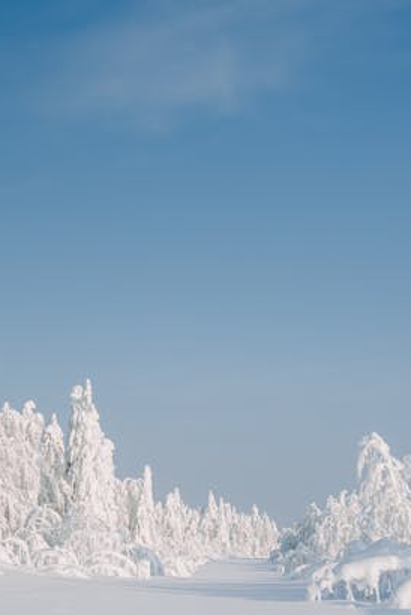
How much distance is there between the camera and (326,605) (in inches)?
367

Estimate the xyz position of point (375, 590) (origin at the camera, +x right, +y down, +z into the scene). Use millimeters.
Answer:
(2593, 4297, 11396)

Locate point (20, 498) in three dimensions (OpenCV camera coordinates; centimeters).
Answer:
(-846, 872, 3379)

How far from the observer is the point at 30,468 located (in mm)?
36868

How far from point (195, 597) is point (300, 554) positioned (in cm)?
3464

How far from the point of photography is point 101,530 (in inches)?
1024

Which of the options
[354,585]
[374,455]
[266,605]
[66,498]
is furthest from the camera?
[66,498]

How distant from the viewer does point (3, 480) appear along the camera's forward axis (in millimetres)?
33008

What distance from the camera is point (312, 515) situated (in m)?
48.5

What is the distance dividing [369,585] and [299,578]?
20133 mm

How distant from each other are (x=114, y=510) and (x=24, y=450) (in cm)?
1018

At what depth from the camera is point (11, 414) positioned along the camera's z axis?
42087 mm

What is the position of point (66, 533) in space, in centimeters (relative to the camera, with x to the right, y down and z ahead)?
(-489, 795, 2607)

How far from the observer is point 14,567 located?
15938 millimetres

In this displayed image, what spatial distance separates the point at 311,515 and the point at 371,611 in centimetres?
4183

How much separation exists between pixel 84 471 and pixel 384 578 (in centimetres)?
2849

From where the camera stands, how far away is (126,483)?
70408 mm

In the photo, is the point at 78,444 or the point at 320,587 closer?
the point at 320,587

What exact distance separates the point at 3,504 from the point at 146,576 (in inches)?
362

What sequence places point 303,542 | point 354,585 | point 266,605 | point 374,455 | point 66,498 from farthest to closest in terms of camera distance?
1. point 303,542
2. point 66,498
3. point 374,455
4. point 354,585
5. point 266,605

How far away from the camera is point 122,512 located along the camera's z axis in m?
64.9

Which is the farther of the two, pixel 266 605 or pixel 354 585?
pixel 354 585

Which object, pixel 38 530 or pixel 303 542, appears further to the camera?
pixel 303 542
